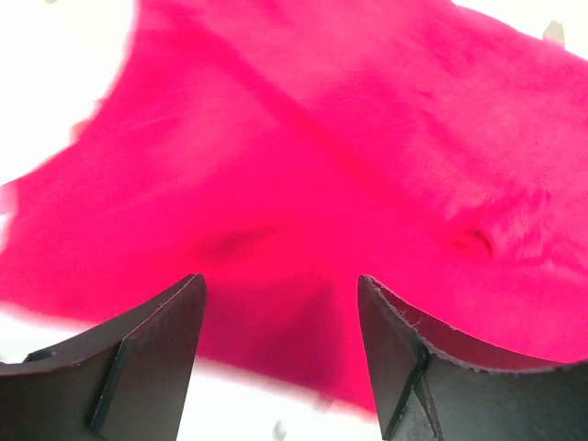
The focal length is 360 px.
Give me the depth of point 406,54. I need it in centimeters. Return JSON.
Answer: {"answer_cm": 19.1}
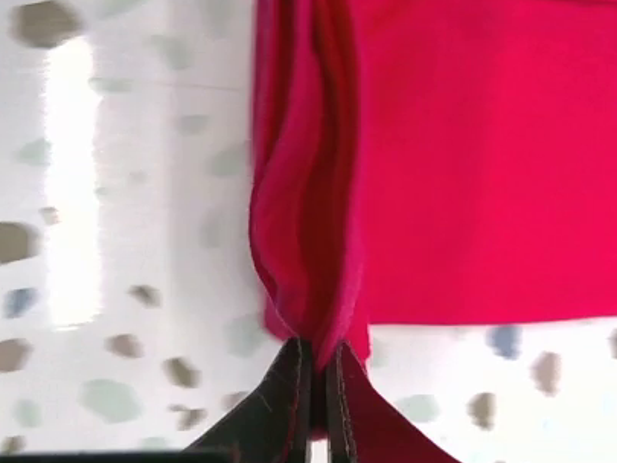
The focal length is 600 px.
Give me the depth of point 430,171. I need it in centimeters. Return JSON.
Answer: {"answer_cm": 21.2}
